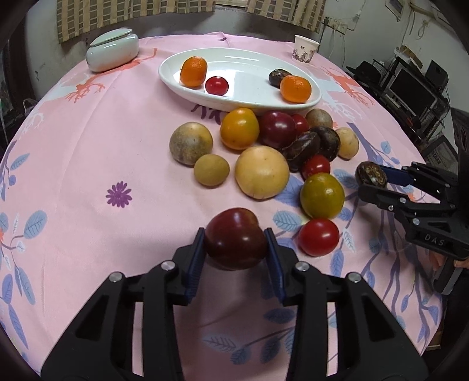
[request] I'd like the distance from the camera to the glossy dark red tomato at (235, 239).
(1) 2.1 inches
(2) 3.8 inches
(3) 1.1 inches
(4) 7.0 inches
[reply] (2)
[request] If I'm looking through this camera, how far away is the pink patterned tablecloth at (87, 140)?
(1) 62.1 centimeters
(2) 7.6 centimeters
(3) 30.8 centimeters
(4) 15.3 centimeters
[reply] (4)
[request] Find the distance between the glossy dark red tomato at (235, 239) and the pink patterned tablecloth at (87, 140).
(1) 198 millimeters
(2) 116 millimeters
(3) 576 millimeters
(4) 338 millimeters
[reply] (1)
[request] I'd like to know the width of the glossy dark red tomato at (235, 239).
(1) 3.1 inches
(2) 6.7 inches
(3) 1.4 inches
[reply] (3)
